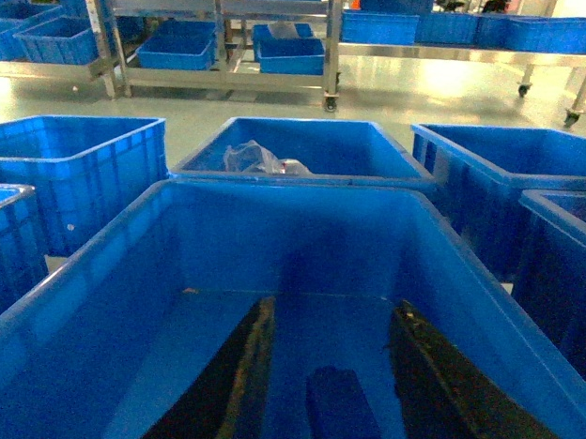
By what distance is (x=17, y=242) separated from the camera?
1.354 ft

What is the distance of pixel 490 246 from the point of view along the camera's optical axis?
0.531 metres

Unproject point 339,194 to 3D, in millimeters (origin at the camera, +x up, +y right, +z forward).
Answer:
(30, 57, 466)

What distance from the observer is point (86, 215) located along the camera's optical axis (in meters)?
0.595

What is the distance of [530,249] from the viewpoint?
17.54 inches

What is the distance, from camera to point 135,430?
1.069ft

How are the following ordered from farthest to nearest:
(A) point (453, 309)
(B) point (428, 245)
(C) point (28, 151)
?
1. (C) point (28, 151)
2. (B) point (428, 245)
3. (A) point (453, 309)

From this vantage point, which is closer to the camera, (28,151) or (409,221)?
(409,221)

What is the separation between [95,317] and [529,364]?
0.995ft

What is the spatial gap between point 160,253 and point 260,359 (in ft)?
1.255

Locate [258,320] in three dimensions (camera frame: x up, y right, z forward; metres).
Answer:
(-0.023, -0.008, 0.087)

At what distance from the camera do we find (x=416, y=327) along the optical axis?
85 mm

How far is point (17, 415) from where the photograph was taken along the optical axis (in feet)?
0.712

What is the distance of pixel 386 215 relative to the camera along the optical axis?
46.5cm

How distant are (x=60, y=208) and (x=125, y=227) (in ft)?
0.946

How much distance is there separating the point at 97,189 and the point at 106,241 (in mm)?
350

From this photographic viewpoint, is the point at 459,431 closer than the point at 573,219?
Yes

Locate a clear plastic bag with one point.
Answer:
[260,159]
